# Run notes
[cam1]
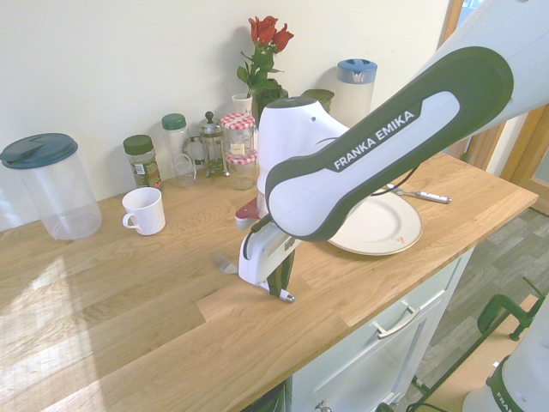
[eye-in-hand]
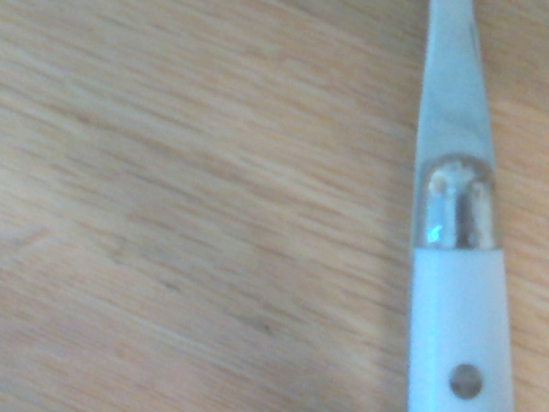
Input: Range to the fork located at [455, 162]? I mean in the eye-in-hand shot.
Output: Roughly 144 mm.
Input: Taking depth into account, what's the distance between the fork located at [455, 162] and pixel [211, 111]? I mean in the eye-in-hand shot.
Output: Roughly 39 mm.
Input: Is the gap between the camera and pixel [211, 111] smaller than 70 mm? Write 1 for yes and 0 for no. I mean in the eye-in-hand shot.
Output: 0
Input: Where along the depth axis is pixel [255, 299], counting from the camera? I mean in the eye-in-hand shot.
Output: Roughly 152 mm.
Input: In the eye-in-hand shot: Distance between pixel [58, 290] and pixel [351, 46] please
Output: Roughly 61 mm.
